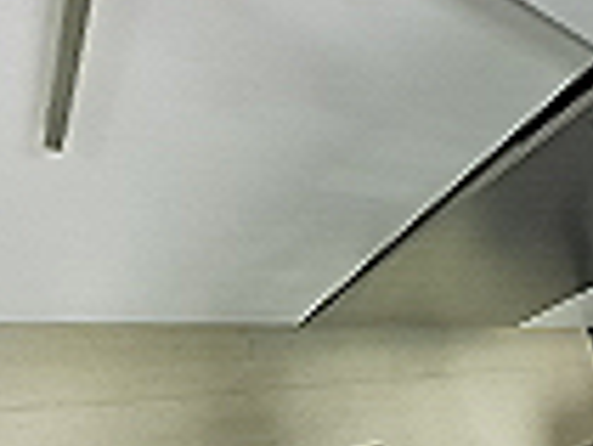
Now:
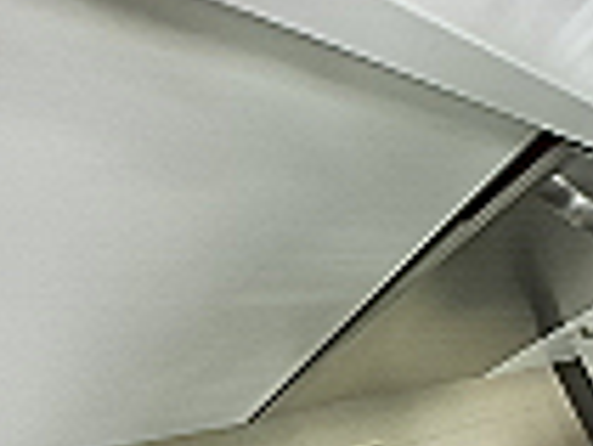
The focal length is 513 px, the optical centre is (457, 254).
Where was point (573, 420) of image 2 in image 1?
out of view
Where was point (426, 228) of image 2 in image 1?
[483, 145]
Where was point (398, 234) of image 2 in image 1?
[458, 148]
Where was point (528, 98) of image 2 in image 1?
[592, 15]
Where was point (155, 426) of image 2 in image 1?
[223, 311]
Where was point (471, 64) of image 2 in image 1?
out of view
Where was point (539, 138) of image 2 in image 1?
out of view
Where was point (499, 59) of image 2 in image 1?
out of view
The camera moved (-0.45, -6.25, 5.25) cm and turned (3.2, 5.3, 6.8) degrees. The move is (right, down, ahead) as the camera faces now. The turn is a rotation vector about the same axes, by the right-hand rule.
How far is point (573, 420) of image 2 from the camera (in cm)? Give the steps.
Same point in image 1: out of view, so can't triangulate
Estimated depth ≈ 164.0 cm
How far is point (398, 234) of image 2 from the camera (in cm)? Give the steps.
Same point in image 1: (458, 148)
Lens distortion: small
Corrected for the turn = (458, 148) rotated by (-3.2, -5.3, -6.8) degrees = (400, 180)
Disparity in y = 180 - 234 = -54 px
Pixels from centre = 180 - 254 = -74 px
Depth = (focal length * move down - pixels from centre * move ahead) / disparity = (513 * (-6.25) - (-74) * 5.25) / (-54) = (-3206.25 - (-388.5)) / (-54) = -2817.75 / (-54) = 52.2 cm
